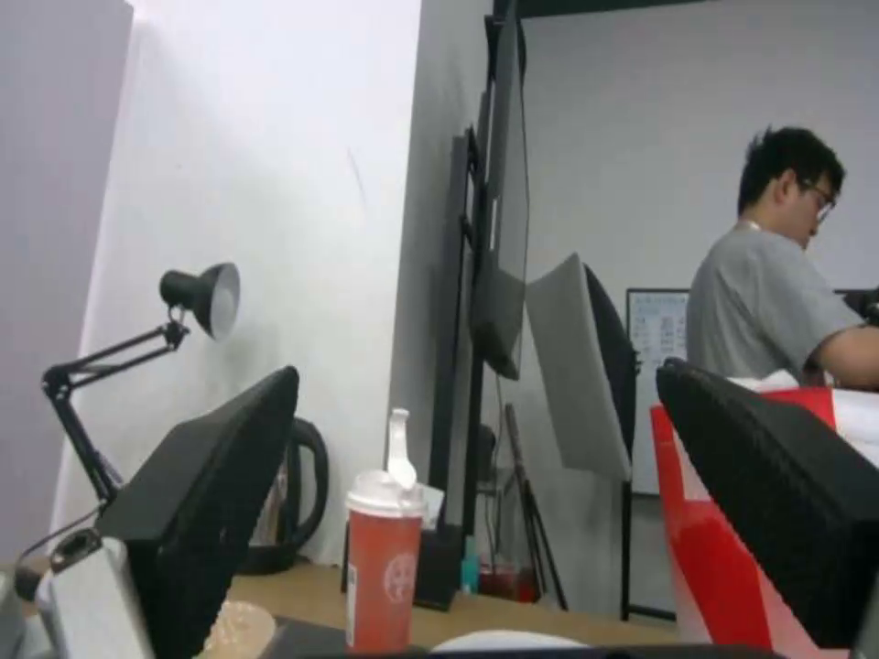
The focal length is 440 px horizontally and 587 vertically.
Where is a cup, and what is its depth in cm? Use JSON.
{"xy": [385, 511], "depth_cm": 44.0}
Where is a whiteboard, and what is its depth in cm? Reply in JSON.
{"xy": [655, 309], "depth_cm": 266.2}
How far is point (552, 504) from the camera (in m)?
3.35
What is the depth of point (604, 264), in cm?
319.8
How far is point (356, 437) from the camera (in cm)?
97.9
